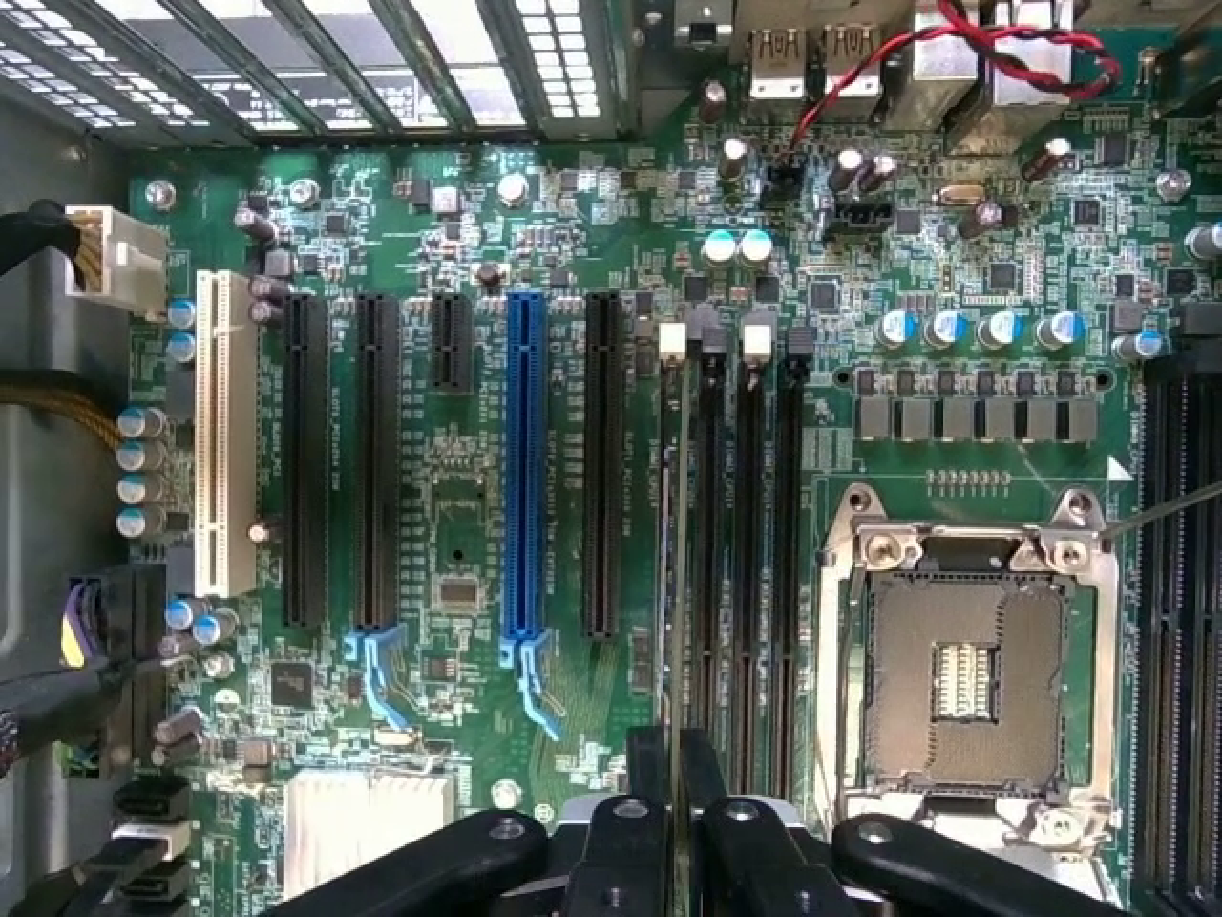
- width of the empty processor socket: 5 centimetres.
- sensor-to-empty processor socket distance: 20 centimetres.
